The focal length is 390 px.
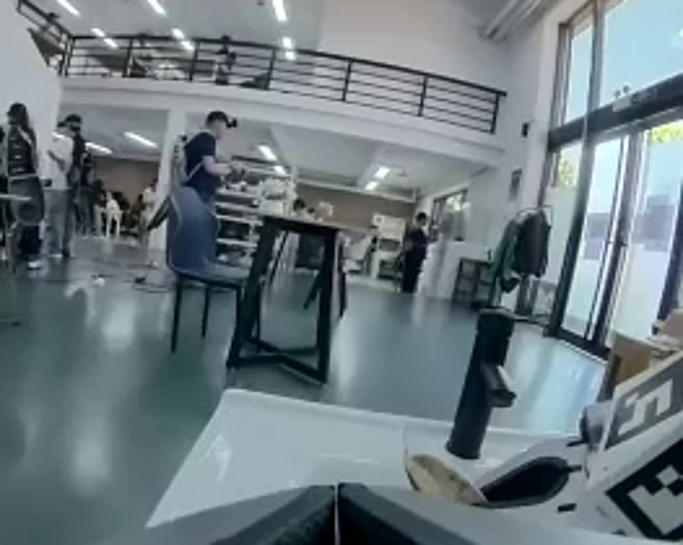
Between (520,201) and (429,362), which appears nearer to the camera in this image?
(429,362)

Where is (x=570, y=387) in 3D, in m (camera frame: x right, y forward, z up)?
(1.608, 2.480, -0.801)

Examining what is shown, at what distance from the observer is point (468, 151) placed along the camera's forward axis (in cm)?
590.7

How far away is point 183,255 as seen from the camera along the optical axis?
5.857 ft

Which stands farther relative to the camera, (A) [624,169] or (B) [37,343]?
(A) [624,169]

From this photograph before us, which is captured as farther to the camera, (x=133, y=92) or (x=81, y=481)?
(x=133, y=92)

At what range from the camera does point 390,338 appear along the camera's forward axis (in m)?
2.98

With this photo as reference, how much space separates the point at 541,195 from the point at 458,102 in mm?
2120

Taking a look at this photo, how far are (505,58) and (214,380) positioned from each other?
22.288 feet

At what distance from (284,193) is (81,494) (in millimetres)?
1567

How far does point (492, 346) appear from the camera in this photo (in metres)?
0.42

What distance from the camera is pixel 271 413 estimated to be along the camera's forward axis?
17.88 inches

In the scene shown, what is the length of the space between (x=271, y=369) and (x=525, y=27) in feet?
20.96

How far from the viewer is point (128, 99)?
18.669 ft

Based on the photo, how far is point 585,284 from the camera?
12.842 ft

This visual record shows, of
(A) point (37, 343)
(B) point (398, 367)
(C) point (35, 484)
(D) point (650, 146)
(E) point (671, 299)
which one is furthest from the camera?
(D) point (650, 146)

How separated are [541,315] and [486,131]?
3142mm

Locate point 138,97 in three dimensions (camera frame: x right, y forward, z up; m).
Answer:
(-3.272, 5.646, 2.890)

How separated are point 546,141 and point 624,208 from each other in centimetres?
190.2

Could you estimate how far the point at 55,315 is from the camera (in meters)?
1.97

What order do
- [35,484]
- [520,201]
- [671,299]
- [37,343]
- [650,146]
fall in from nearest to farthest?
[35,484]
[37,343]
[671,299]
[650,146]
[520,201]

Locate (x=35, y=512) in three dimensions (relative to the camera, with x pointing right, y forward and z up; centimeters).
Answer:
(-69.7, 66.0, -54.8)

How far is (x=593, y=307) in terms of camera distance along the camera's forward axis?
367.2 cm
